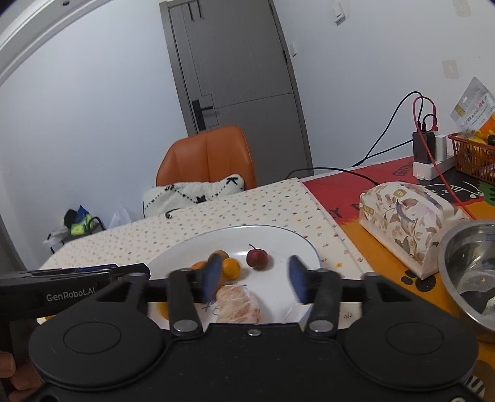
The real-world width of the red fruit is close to 1.0 inches.
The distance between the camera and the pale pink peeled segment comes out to 7.5 inches.
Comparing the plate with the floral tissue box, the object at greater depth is the plate.
